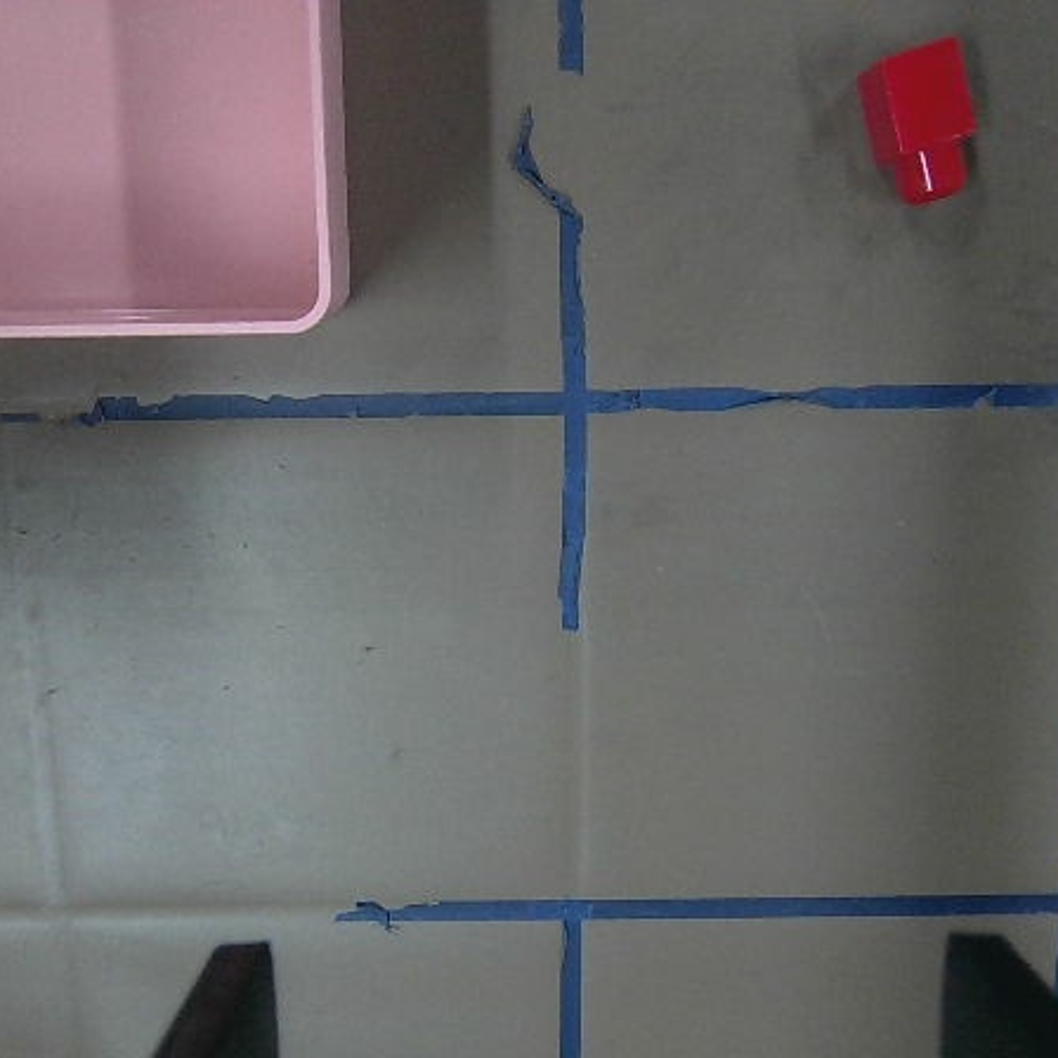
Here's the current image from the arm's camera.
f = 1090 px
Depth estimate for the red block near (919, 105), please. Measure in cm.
Roughly 42 cm from the viewpoint.

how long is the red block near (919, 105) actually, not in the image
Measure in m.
Looks like 0.06 m.

